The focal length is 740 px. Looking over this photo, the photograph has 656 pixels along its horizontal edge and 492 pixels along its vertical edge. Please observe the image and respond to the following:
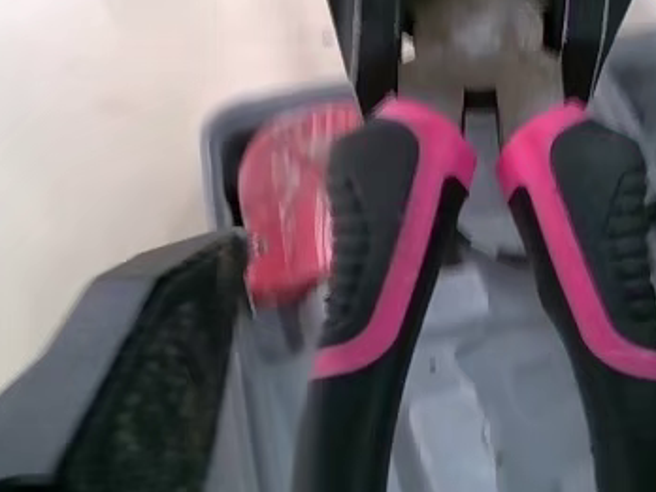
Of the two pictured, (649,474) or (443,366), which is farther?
(443,366)

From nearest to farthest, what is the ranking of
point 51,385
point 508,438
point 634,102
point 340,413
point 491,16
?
point 51,385 < point 340,413 < point 491,16 < point 508,438 < point 634,102

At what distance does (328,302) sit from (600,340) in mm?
38

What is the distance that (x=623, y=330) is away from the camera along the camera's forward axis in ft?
0.31

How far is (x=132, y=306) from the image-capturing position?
0.248 feet

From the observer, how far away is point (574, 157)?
0.11 metres

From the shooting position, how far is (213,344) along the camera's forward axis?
0.304ft

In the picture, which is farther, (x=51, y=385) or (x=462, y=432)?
(x=462, y=432)

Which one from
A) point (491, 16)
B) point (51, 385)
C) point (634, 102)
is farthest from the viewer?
point (634, 102)

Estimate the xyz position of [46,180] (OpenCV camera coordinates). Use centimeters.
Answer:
(-8.8, -2.2, 24.8)

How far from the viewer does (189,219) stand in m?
0.24

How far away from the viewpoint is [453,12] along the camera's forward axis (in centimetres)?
12.5

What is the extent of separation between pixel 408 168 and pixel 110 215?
0.497ft

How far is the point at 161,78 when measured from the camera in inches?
10.31

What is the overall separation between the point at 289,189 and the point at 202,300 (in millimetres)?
135

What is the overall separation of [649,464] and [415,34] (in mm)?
79

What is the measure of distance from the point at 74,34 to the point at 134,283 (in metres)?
0.22

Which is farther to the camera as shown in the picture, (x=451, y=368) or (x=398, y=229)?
(x=451, y=368)

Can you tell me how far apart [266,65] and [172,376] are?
0.20 meters

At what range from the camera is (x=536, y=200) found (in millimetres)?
104

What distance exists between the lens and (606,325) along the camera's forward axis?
0.313ft

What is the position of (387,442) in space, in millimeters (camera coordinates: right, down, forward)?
(7, 24, 92)

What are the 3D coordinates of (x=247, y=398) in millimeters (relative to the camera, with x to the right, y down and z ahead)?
(-20, 39, 201)
